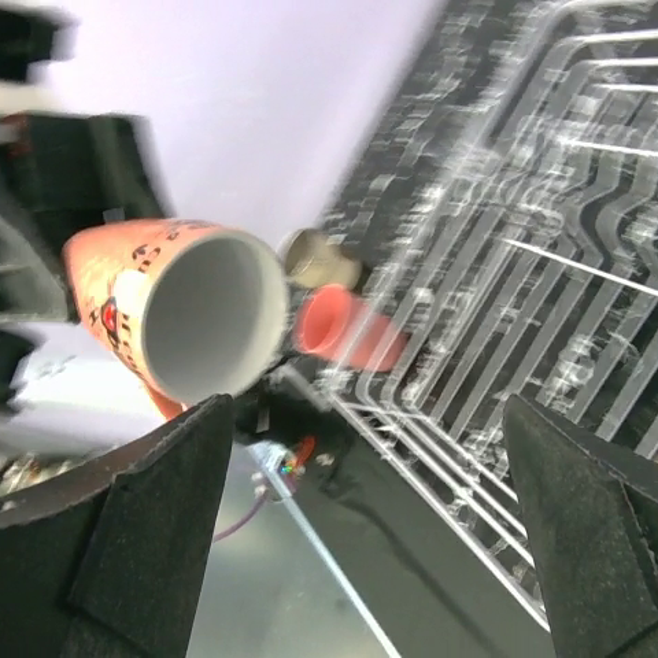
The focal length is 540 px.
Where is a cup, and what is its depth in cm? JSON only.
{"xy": [184, 298], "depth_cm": 21.4}
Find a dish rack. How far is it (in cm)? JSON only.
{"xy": [590, 252], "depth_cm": 48.2}
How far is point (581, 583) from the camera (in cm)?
9.4
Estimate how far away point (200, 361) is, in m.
0.21
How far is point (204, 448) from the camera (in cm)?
12.3
